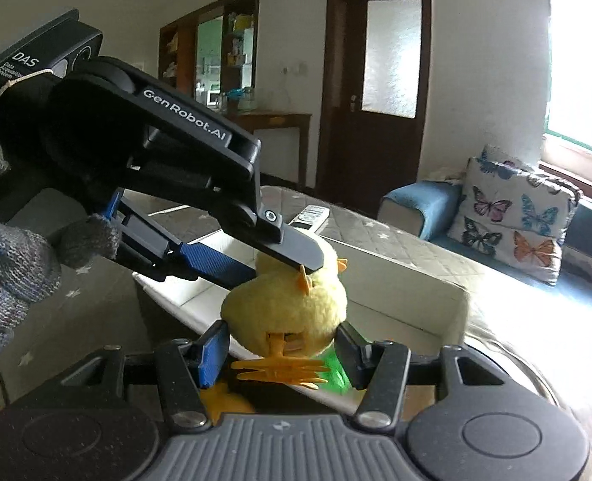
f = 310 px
- Find the distance between the surface at [535, 240] and the camera.
- about 1164mm
- What's the distance from my viewpoint to the butterfly pillow @ [514, 221]?
- about 1240mm
- Along the viewing direction, how far away is the surface at [307, 79]?
- about 2313mm
- The box @ [409, 297] is it farther from camera than the duck @ [294, 301]? Yes or no?
- yes
- Which object has the greater depth, the remote control @ [313, 217] or the surface at [222, 408]?
- the remote control @ [313, 217]
- What depth does the camera see the surface at [444, 56] at?
- about 1564mm
- Do you think the surface at [412, 42] or the surface at [158, 22] is closer to the camera?
- the surface at [412, 42]
